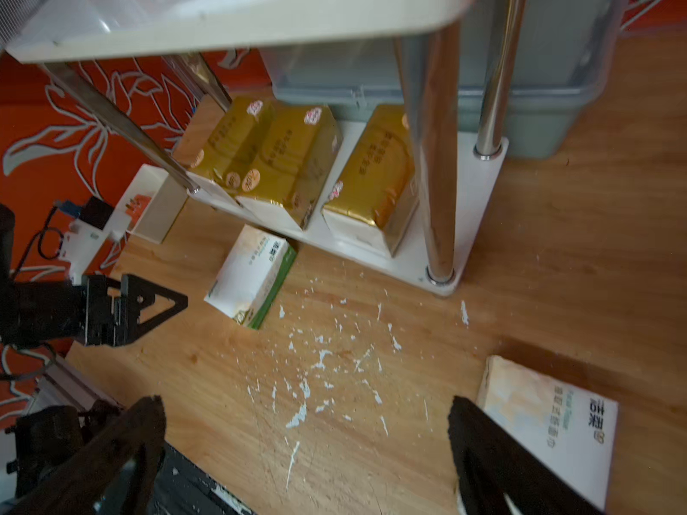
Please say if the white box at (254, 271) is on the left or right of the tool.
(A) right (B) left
B

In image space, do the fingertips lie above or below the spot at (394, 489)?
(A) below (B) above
B

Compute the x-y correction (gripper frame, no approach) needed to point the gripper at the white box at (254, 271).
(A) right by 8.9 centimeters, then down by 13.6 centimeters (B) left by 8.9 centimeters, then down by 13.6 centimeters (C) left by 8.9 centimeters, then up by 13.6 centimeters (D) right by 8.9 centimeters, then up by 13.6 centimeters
B

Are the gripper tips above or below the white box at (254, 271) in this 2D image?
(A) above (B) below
B

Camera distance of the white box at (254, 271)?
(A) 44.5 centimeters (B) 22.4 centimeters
A

